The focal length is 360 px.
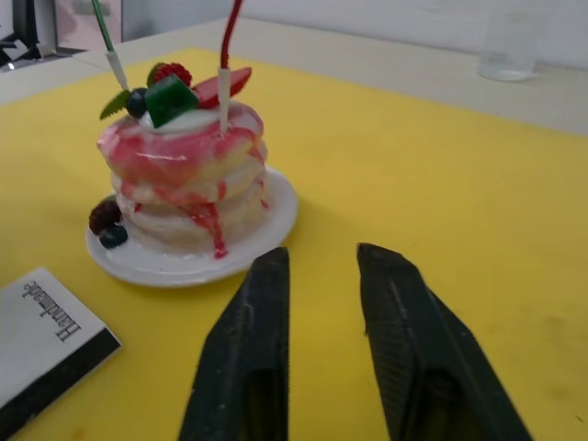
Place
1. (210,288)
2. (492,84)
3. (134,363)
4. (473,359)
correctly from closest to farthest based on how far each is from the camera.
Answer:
(473,359) < (134,363) < (210,288) < (492,84)

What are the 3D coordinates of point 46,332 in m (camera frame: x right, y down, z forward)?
(-0.107, 0.049, 0.151)

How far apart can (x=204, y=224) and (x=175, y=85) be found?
0.07m

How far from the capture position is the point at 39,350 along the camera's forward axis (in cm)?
14.4

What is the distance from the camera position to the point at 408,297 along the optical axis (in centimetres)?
7.0

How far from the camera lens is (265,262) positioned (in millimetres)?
87

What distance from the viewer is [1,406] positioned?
0.420 feet

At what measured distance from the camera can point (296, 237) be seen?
213 millimetres

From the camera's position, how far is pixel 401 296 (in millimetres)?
71

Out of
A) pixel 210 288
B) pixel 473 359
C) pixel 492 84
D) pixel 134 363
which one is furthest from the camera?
pixel 492 84

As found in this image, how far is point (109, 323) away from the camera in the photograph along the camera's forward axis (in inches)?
6.44

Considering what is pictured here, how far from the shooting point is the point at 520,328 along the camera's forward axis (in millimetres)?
157

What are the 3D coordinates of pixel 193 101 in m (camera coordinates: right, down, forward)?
(-0.047, -0.054, 0.164)

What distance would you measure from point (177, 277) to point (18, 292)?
7.7 centimetres

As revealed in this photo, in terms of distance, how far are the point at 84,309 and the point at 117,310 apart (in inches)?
0.57

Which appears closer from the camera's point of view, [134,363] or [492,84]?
[134,363]

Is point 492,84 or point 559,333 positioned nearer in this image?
point 559,333

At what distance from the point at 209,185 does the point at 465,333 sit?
0.13 metres

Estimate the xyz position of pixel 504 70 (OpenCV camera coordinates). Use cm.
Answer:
(27.6, -19.5, 46.4)

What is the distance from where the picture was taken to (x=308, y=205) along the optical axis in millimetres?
235

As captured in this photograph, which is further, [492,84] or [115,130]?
[492,84]

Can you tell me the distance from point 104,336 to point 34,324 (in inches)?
1.30

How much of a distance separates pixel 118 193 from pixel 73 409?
97 mm
